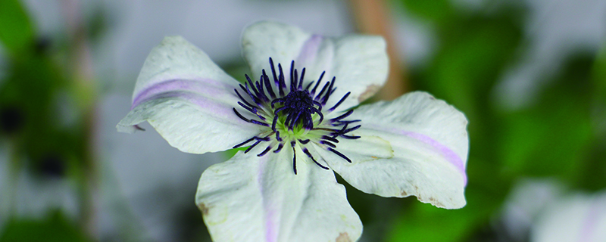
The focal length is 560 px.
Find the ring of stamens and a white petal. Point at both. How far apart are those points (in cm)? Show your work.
Ring of stamens: at (293, 113), depth ≈ 8.8 cm
White petal: at (407, 151), depth ≈ 8.8 cm
Difference in the image plane ≈ 1.9 cm
Depth difference = 8.8 - 8.8 = 0.0 cm
Total distance = √(difference in the image plane² + depth difference²) = √(1.9² + 0.0²) = 1.9 cm
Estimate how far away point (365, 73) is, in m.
0.097
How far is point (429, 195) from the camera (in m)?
0.082
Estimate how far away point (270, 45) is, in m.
0.095
